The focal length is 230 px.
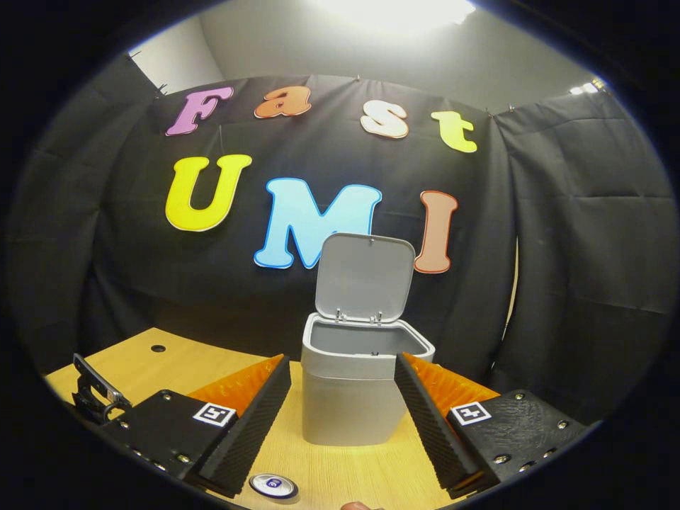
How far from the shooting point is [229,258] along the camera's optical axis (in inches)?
24.98

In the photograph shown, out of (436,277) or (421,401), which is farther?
(436,277)

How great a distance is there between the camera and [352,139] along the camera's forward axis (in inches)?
26.90

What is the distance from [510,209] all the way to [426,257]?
0.448 m

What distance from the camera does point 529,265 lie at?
606 millimetres

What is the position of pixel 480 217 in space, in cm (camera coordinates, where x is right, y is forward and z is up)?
(52.8, 71.8, 16.3)

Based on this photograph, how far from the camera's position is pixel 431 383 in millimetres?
97

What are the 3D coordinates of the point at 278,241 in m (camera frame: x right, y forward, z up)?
(-0.180, 0.641, 0.044)

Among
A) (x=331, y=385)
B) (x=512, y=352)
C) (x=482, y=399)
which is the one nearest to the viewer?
(x=482, y=399)

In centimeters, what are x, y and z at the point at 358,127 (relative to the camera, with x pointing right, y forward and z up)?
(6.2, 68.8, 52.4)

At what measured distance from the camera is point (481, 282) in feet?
2.323

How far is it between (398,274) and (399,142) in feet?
1.868

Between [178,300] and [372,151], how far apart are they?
2.899 feet

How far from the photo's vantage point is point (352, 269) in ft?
1.488

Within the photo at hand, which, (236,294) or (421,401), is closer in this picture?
(421,401)

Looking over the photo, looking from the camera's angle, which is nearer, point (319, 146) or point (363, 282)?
point (363, 282)

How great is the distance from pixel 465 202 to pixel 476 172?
17.6 cm

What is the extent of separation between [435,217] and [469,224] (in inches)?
5.89

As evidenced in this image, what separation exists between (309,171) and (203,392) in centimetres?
69.8

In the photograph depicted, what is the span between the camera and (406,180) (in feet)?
2.267

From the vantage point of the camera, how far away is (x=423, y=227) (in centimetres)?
69.4

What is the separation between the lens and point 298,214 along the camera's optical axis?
2.123 ft

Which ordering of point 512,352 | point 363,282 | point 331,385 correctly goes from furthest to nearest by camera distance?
point 512,352
point 363,282
point 331,385
